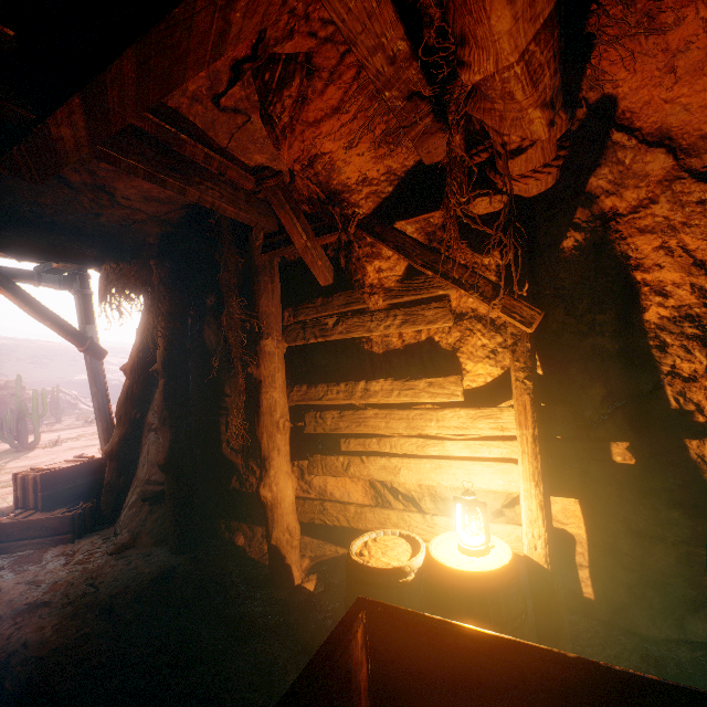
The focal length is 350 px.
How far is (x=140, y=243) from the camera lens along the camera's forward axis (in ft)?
14.6

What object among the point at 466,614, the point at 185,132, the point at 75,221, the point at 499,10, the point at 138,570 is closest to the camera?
the point at 499,10

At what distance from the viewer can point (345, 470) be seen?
12.6 ft

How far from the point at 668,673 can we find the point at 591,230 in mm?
3456

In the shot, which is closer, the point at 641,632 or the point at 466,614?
the point at 466,614

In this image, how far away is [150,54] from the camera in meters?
1.66

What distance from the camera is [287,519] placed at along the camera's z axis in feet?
12.8

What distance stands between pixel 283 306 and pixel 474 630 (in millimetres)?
3848

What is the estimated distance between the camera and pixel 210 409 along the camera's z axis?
5.20 m

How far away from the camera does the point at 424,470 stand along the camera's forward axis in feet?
11.2

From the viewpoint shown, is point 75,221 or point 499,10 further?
point 75,221

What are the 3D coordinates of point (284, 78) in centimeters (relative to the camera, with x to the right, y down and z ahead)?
(-44, -177, 228)

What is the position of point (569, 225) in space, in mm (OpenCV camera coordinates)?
(1657, -979, 2713)

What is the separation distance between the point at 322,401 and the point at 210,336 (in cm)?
217

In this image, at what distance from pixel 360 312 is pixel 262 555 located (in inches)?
140

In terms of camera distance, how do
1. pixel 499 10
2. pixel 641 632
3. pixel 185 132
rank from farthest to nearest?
1. pixel 641 632
2. pixel 185 132
3. pixel 499 10

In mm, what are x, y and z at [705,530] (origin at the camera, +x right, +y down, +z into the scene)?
(2788, 1405, 2801)

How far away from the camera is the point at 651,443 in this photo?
2.84 m

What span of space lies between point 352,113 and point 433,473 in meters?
3.08

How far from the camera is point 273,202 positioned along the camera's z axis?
3.32 metres

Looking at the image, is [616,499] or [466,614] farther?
[616,499]

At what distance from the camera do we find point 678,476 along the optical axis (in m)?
2.78

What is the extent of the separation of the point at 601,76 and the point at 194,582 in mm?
6007
